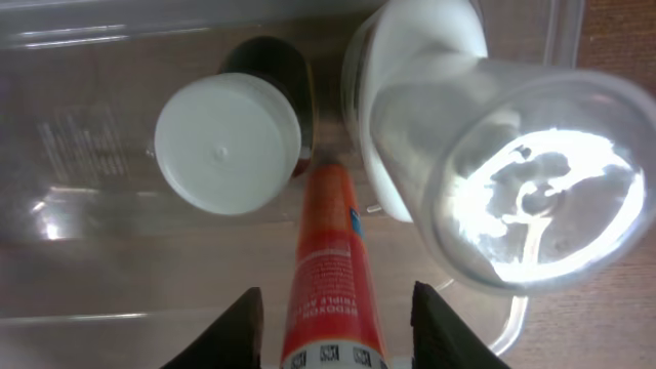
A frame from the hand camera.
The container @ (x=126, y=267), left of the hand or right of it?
left

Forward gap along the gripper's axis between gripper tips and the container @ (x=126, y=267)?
approx. 0.103 metres

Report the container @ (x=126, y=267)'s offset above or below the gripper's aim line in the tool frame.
down: 0.070 metres

